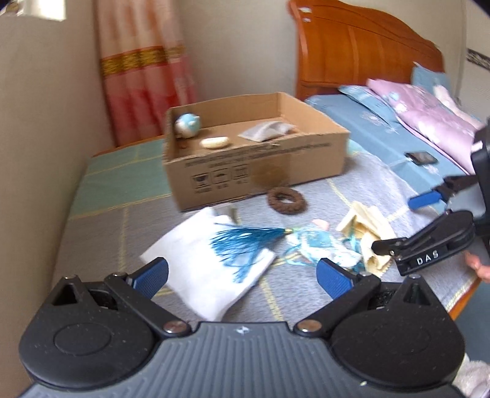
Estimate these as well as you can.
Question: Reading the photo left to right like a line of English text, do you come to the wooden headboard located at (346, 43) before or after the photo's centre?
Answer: after

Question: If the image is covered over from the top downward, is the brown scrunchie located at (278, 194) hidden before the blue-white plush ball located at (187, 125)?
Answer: no

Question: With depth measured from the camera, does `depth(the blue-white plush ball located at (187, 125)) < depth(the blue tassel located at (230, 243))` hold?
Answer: no

